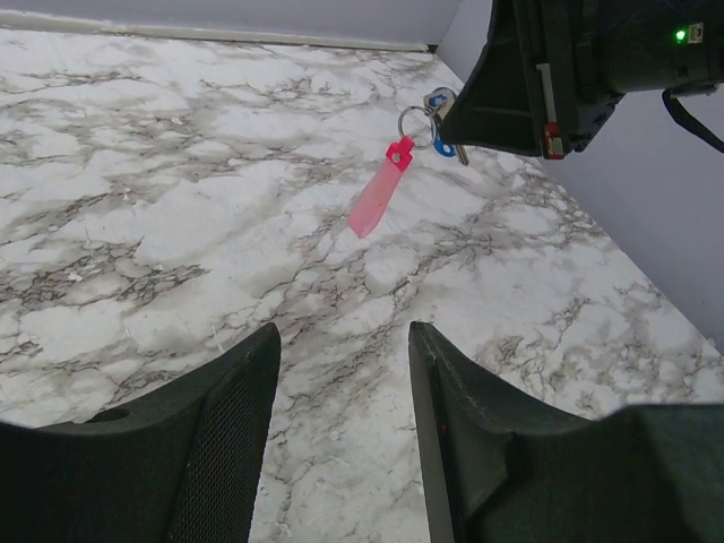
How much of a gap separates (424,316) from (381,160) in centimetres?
21.8

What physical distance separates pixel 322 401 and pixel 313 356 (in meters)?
0.036

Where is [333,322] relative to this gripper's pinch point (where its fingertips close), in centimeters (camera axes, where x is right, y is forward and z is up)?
(-2.0, 22.3, -2.0)

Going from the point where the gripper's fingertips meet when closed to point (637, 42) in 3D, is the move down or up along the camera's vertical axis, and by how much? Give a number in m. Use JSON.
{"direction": "up", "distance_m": 0.113}

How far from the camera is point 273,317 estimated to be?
0.353m

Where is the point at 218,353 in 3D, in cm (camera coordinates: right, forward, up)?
(-10.6, 31.9, -5.5)

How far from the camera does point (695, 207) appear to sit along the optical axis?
58.9 cm

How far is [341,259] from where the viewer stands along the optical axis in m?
0.417

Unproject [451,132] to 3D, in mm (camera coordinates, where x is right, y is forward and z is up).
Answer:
(54, 281, 92)

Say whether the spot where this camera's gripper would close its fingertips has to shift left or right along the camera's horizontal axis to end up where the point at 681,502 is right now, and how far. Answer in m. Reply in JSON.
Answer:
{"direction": "right", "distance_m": 0.028}

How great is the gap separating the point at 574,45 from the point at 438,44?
741 millimetres

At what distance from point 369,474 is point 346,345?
0.330 ft

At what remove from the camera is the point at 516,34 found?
0.693 feet

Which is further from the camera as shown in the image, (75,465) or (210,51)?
(210,51)

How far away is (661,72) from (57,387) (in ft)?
1.163

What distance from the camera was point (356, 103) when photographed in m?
0.591

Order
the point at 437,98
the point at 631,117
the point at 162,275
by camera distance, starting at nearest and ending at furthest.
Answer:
the point at 437,98 → the point at 162,275 → the point at 631,117

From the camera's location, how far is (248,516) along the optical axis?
105 mm

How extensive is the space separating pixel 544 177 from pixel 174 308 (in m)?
0.570

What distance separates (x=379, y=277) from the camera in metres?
0.422

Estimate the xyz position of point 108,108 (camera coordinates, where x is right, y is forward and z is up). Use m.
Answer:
(-0.246, 0.418, 0.161)

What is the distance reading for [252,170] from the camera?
0.443 m

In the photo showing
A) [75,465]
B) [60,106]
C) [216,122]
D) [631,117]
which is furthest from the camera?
[631,117]

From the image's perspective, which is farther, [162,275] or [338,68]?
[338,68]

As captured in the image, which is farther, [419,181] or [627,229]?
[627,229]

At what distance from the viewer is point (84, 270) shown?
0.317m

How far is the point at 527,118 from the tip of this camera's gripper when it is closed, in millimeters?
164
